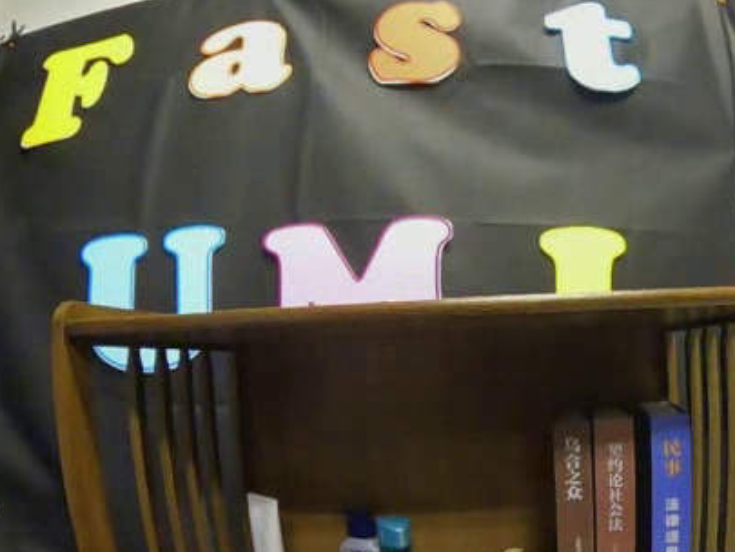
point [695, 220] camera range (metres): 1.060
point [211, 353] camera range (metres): 0.701
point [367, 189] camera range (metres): 1.149
